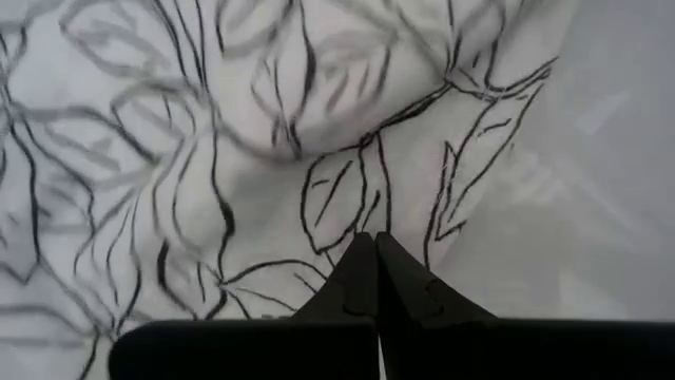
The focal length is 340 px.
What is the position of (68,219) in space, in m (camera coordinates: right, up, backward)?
(-0.097, -0.010, -0.120)

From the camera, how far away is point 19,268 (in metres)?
0.121

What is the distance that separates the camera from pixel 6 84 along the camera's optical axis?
0.364ft

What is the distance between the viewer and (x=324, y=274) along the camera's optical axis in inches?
4.63

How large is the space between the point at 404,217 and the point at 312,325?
0.083m

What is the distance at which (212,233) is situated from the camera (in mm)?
117

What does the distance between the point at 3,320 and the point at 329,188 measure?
128mm

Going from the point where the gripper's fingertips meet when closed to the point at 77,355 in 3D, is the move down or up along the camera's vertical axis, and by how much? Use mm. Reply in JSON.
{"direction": "down", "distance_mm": 42}

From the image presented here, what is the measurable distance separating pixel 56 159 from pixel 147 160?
31 mm

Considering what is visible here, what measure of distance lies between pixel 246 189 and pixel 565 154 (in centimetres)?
10.5

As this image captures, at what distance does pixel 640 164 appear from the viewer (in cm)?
10.6

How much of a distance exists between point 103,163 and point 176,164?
0.026 m

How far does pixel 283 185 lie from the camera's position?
115 millimetres

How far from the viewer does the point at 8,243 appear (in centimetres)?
11.8

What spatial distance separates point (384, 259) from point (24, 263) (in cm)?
12.9

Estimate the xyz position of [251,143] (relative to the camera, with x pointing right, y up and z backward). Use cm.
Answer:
(-2.9, 1.6, -11.0)

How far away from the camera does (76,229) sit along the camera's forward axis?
12.0 cm

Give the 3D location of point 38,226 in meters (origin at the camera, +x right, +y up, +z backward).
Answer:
(-0.106, -0.012, -0.119)

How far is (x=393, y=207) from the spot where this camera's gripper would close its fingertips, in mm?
16

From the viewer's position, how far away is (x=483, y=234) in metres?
0.114

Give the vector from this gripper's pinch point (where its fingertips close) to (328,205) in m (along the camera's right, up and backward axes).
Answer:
(-0.015, 0.014, -0.006)

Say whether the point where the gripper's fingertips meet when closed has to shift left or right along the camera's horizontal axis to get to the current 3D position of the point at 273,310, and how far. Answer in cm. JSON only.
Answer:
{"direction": "left", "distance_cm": 3.4}
